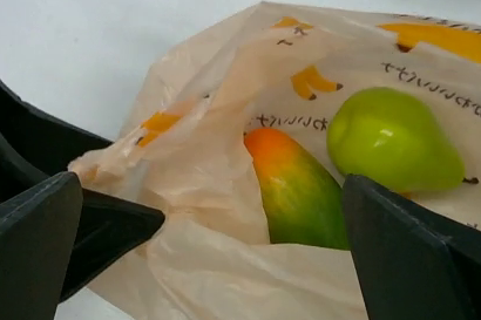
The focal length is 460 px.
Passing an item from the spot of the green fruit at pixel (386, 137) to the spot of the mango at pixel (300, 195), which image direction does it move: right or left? left
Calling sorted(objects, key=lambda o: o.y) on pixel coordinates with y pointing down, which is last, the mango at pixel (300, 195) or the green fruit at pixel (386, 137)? the mango
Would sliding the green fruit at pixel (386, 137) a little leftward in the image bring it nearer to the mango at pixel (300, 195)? yes
